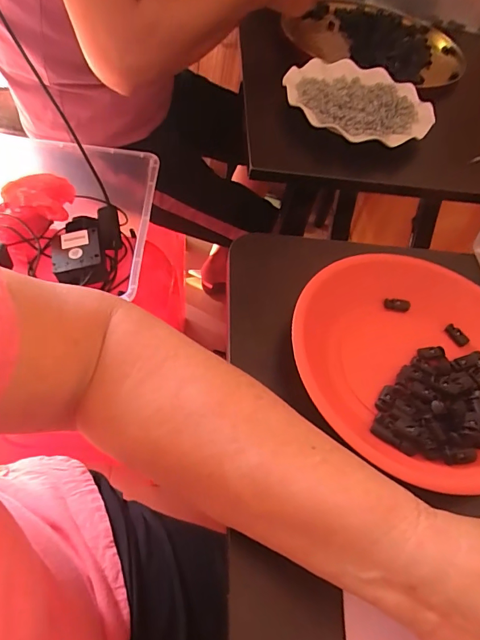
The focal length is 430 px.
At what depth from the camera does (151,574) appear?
337 mm

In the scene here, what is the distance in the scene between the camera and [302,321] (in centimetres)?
32.1

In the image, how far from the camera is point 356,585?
0.651 ft

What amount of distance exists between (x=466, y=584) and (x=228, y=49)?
4.319ft

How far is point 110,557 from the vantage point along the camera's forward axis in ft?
1.108

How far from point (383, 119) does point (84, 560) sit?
54.7 centimetres

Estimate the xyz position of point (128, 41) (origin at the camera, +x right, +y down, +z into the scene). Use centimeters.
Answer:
(-12.9, -32.2, 49.3)

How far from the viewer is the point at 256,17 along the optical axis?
60.3 cm

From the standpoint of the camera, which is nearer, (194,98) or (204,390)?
(204,390)

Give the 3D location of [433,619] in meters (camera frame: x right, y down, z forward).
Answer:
(0.083, 0.128, 0.182)

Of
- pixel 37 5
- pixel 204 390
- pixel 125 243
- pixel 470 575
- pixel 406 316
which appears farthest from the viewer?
pixel 125 243

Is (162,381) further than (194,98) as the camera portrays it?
No

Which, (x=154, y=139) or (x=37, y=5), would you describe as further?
(x=154, y=139)

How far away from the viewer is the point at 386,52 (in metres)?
0.628

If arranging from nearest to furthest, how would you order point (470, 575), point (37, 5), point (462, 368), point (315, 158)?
point (470, 575) → point (462, 368) → point (315, 158) → point (37, 5)

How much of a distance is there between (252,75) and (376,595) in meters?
0.762

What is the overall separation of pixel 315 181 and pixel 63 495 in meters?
0.406

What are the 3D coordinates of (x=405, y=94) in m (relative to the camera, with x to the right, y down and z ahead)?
(0.213, -0.291, 0.547)

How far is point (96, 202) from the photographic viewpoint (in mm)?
721

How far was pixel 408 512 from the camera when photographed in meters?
0.194

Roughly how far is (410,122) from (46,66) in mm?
524

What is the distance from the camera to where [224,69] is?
47.54 inches

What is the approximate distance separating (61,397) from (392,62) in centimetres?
65.9
